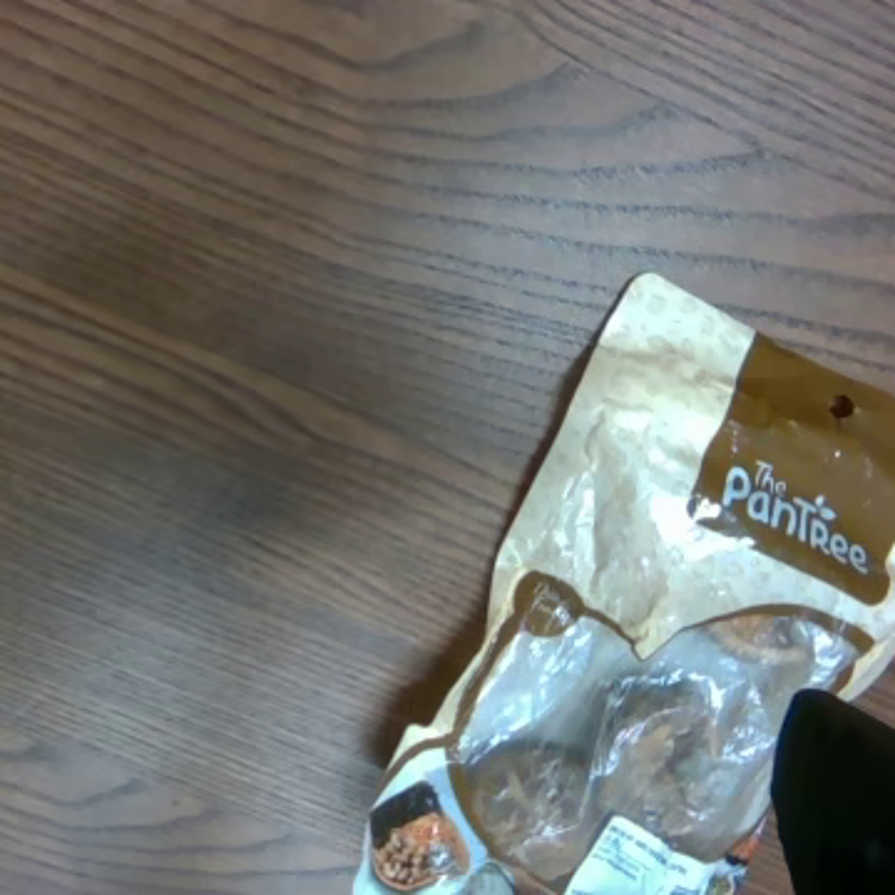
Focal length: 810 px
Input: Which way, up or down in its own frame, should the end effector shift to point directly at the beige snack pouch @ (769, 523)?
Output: Go down.
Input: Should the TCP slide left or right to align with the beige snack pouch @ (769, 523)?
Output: Pretty sure it's right.
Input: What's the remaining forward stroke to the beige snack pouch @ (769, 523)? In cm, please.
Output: Roughly 13.9 cm ahead of the tips.
